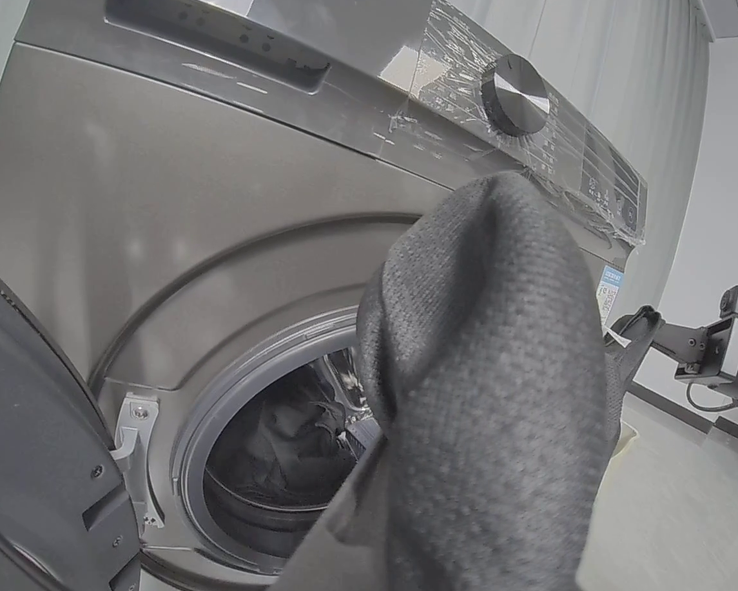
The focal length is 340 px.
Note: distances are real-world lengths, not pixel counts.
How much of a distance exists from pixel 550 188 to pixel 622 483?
1414 millimetres

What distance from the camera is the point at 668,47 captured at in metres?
1.050

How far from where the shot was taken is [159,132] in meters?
0.141

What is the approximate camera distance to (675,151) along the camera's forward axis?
1.342m

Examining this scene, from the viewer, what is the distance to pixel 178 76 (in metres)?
0.133

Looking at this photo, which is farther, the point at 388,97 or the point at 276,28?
the point at 388,97

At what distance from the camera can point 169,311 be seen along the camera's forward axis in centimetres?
18.4

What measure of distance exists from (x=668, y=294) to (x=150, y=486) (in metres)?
2.627

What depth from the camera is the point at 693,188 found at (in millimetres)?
1575

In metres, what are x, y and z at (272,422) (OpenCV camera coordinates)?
(-0.145, 0.191, 0.491)

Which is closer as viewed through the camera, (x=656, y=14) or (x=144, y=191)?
(x=144, y=191)

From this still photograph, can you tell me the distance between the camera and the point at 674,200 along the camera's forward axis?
4.899 ft

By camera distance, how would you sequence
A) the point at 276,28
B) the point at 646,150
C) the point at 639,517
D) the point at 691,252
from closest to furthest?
the point at 276,28
the point at 639,517
the point at 646,150
the point at 691,252

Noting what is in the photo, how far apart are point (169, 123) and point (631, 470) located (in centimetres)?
175.2

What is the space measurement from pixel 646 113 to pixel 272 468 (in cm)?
192.4

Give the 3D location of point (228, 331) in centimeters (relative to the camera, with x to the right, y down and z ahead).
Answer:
(-8.7, 2.4, 20.5)

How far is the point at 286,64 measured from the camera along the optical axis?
149mm

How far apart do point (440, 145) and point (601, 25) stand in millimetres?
1387

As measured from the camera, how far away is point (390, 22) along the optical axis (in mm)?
153

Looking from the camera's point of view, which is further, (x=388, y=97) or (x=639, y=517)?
(x=639, y=517)

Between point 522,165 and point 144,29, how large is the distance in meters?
0.253

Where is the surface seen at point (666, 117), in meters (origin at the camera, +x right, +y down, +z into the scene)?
(1.615, -0.931, 1.204)

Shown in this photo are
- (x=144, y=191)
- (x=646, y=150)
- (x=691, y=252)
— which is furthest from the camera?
(x=691, y=252)
